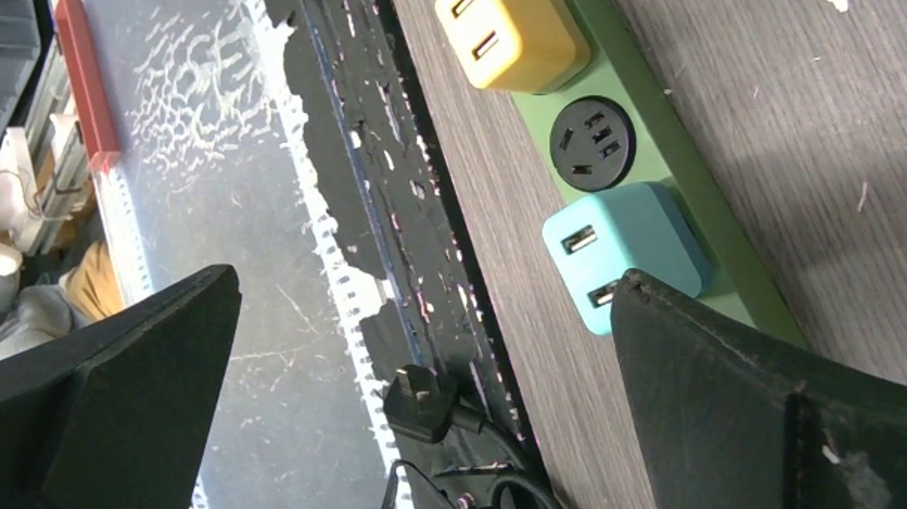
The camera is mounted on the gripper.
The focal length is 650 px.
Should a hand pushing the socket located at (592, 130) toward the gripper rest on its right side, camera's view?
yes

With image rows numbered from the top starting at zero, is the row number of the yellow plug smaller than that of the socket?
yes

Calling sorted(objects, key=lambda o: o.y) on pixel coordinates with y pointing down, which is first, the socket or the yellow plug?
the yellow plug

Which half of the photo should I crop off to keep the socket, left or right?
left

